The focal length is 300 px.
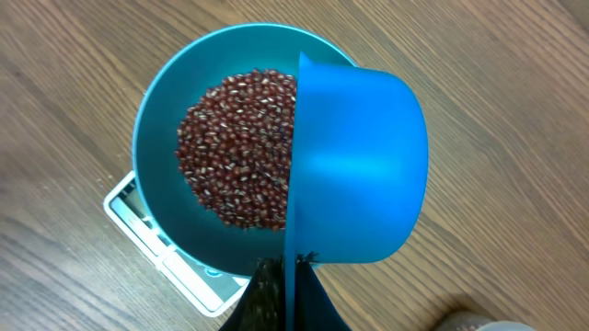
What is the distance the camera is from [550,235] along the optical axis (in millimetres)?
304

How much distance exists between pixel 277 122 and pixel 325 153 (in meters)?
0.146

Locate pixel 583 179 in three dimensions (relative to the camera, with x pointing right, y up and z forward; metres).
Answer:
(0.301, -0.016, 0.306)

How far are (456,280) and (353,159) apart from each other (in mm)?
275

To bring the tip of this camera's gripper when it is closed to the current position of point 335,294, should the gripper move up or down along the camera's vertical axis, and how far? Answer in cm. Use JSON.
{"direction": "down", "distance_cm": 9.5}

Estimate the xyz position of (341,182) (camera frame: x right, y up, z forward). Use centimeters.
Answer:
(1.7, -0.6, 10.0)

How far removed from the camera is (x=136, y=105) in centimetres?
29.0

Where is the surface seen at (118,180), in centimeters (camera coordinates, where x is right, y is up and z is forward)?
(-16.9, -1.6, 28.9)

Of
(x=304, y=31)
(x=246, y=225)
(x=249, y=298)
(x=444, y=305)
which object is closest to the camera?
(x=249, y=298)

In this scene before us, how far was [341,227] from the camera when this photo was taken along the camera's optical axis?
10.3 cm

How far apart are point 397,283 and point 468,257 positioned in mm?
78

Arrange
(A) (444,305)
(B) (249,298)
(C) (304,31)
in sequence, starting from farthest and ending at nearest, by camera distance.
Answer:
(A) (444,305), (C) (304,31), (B) (249,298)

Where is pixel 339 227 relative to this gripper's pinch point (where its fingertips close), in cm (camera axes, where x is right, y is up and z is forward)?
(1.6, 1.3, 0.8)

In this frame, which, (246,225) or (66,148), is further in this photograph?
(66,148)

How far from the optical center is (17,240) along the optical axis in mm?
285

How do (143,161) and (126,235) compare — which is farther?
(126,235)

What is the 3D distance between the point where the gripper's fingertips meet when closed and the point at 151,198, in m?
0.137

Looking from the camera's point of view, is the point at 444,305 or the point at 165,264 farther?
the point at 444,305

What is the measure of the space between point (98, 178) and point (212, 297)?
0.159 meters

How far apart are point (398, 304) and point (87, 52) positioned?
0.395 metres

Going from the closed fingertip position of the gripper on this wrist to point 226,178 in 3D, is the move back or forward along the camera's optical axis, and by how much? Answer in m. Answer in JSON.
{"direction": "forward", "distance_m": 0.139}

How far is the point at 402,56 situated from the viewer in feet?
0.987

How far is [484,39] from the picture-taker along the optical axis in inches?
11.98

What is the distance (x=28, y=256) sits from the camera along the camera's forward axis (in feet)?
0.934

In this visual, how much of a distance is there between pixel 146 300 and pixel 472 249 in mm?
328

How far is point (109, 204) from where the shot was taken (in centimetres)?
27.3

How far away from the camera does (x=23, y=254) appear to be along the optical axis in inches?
11.20
